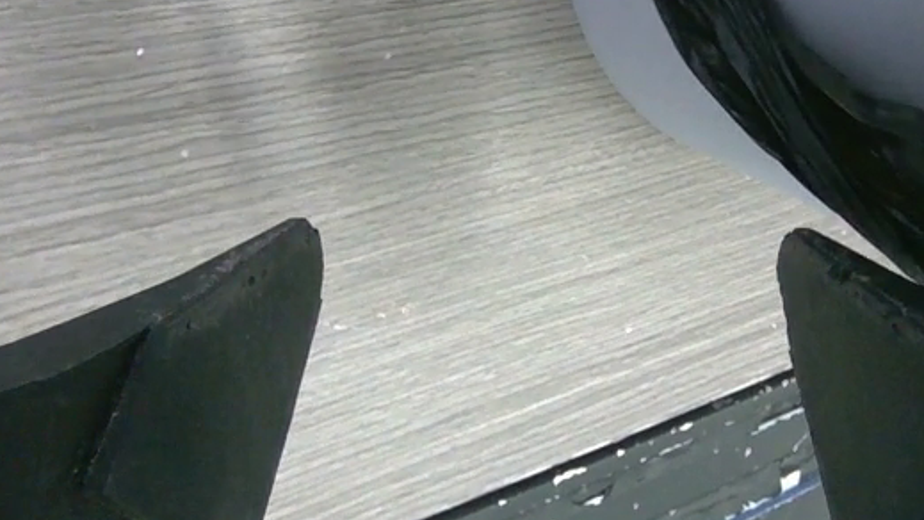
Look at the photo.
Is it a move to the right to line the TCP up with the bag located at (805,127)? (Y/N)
Y.
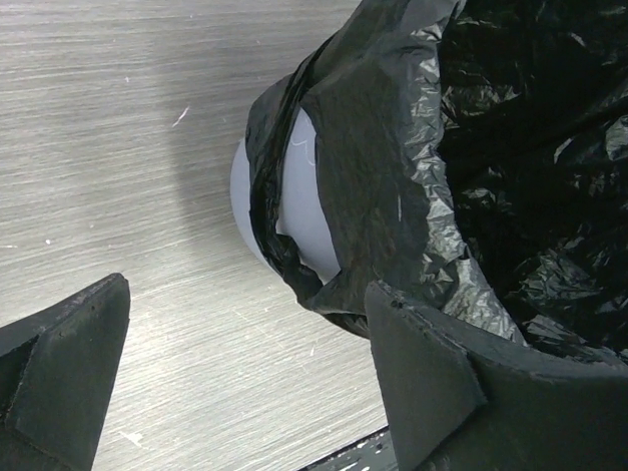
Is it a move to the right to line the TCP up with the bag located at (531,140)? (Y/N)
Y.
